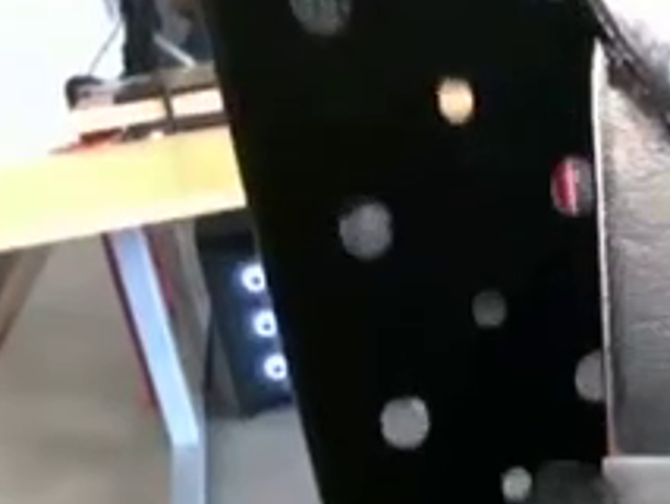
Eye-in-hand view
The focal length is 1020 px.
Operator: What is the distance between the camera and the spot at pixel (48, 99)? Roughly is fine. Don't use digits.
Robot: Four thousand three hundred fifty-four millimetres
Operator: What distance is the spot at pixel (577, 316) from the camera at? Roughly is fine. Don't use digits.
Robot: One hundred twenty-one millimetres
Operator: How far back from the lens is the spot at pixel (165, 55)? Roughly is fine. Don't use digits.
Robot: Three thousand five hundred fifty-three millimetres
